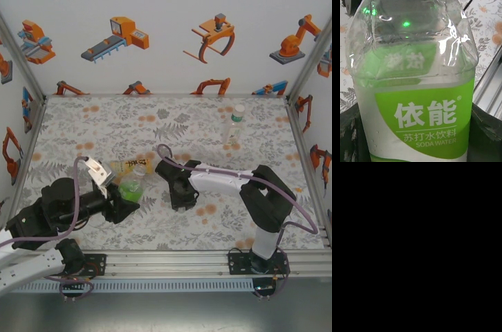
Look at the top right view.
the bright green label seen at (432, 128) width, estimated (cm) = 4
